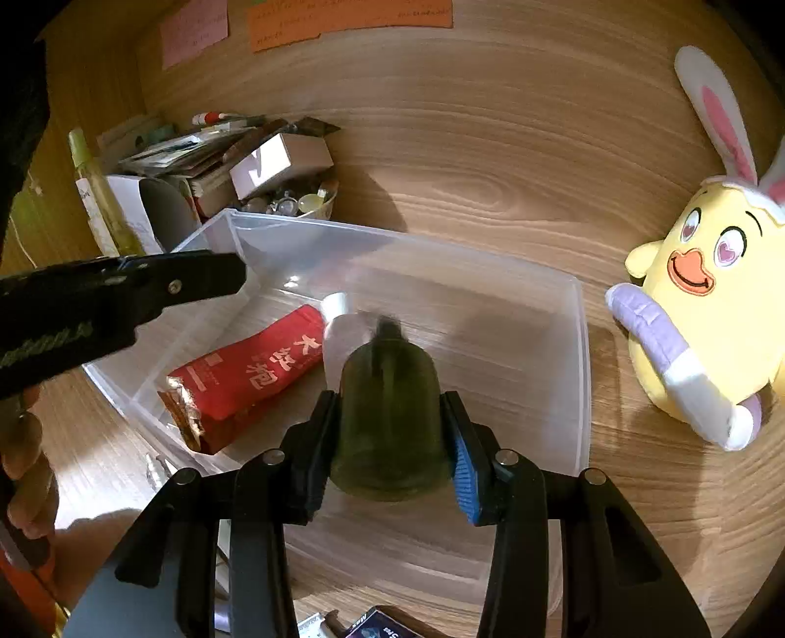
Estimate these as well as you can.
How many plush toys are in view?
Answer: One
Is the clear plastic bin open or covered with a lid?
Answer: The clear plastic bin is open, with no lid on it.
the dark green bottle @ 388,417, width
(in cm) A rough figure will do.
Answer: around 4 centimetres
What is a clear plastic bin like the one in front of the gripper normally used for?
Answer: It is normally used for storing and organising things.
